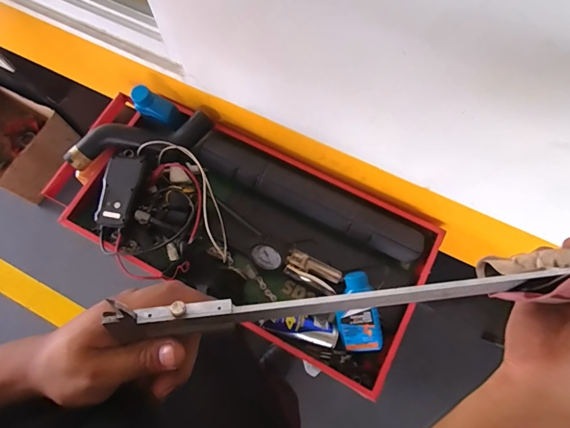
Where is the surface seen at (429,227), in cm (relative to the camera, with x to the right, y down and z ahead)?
(28.7, 2.8, 76.1)

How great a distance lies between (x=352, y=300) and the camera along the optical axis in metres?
0.252

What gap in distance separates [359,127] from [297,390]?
0.990 metres

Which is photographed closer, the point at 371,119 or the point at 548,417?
the point at 548,417

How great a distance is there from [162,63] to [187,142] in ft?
0.528

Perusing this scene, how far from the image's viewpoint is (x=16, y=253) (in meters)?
1.675

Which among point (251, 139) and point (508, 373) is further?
point (251, 139)

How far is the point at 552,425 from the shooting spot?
0.258 meters

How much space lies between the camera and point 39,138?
1385mm

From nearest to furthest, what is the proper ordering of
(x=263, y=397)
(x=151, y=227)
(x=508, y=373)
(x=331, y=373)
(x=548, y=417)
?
1. (x=548, y=417)
2. (x=508, y=373)
3. (x=263, y=397)
4. (x=331, y=373)
5. (x=151, y=227)

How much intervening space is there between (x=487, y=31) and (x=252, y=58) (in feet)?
1.127

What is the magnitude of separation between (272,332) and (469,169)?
1.409 feet

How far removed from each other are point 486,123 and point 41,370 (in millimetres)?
592

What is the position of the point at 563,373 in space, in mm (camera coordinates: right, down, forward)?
(188, 108, 262)

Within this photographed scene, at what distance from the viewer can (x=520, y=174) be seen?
550mm

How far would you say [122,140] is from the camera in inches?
30.71

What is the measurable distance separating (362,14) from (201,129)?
0.399 metres

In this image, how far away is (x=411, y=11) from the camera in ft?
1.677

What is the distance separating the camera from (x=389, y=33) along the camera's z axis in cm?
53.4

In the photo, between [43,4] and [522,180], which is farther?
[43,4]

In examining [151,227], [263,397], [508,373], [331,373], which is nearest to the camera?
[508,373]

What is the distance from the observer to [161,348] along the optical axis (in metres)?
0.246

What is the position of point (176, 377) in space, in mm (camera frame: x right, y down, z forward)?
(-78, 117, 265)
